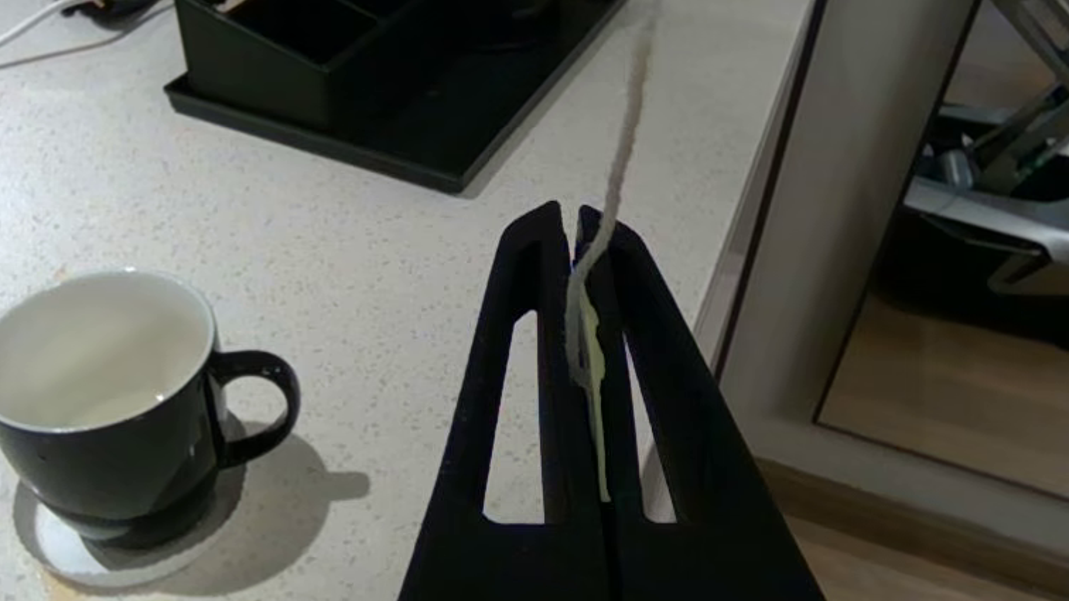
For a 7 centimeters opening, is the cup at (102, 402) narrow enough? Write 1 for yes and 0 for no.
0
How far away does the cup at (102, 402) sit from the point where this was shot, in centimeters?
34.9
